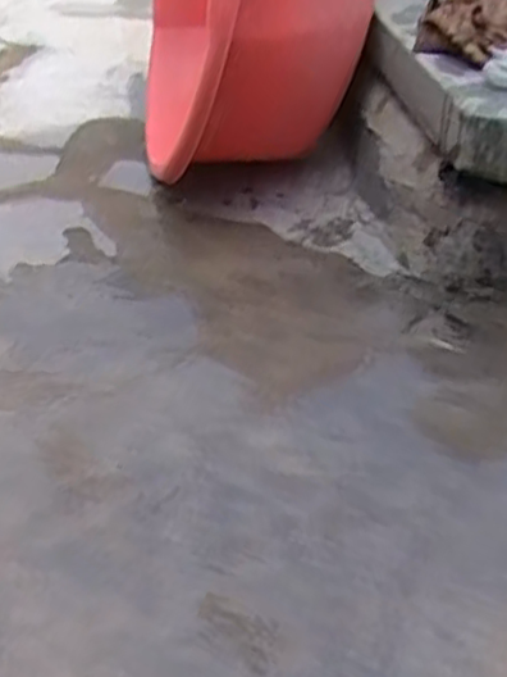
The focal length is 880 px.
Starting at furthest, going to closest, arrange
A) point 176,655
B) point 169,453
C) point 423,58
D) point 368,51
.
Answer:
1. point 368,51
2. point 423,58
3. point 169,453
4. point 176,655

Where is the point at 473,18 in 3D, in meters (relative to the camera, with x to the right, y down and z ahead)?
(0.253, -0.369, 1.031)

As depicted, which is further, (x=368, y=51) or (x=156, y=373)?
(x=368, y=51)

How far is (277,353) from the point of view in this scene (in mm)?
1086

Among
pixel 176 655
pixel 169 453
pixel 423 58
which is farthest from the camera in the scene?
pixel 423 58

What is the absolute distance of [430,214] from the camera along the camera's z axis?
111.2 cm

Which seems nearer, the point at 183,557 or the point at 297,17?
the point at 183,557

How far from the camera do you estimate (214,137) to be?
4.532 feet

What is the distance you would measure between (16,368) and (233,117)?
52.3 centimetres

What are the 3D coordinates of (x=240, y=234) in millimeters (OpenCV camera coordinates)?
(-20, -154, 1302)

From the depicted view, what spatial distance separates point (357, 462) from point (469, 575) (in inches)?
6.43

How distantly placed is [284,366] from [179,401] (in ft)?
0.45

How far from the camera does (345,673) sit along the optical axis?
78.1 cm

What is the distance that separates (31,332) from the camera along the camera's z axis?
1126 millimetres

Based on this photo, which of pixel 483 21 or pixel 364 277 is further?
pixel 364 277

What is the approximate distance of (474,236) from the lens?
3.553 ft

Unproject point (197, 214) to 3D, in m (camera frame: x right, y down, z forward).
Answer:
(-0.084, -0.187, 1.329)

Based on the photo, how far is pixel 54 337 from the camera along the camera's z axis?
3.659ft

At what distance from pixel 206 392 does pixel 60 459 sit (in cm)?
19.0

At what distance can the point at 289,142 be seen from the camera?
133.4 cm

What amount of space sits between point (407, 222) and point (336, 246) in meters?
0.13

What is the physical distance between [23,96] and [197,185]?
1.697 feet

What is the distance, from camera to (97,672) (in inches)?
30.58
